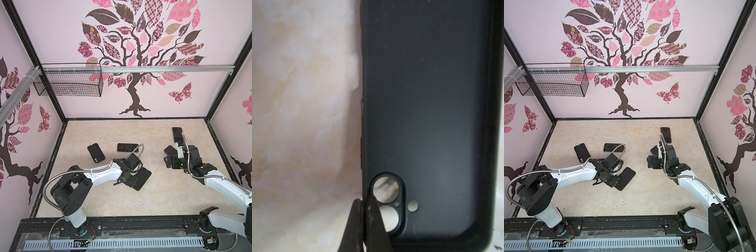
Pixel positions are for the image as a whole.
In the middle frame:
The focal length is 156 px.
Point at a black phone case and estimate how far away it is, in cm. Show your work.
Location: (431, 113)
Edge pixels: (361, 122), (498, 132)
Apparent span = sqrt((498 - 361)^2 + (132 - 122)^2) = 137 px
Actual span: about 9.2 cm
Depth = focal length * actual span / apparent span = 156 * 9.2 / 137 = 10.5 cm
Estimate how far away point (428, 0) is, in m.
0.087
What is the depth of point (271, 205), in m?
0.106
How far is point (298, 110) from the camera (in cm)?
9.4
